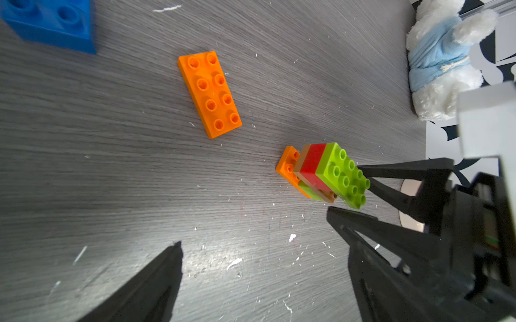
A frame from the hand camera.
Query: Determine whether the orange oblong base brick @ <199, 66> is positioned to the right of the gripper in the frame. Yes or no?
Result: no
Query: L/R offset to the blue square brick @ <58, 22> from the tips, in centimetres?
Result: 11 centimetres to the left
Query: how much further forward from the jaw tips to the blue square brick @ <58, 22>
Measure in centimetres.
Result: 5 centimetres
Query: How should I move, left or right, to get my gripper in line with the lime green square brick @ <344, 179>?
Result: right
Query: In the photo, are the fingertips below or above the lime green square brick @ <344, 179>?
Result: below
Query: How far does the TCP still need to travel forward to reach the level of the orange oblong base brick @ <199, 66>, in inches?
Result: 4 inches
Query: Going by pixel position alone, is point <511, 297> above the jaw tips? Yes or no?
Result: no
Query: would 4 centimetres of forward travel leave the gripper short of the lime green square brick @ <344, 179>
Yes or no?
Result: yes
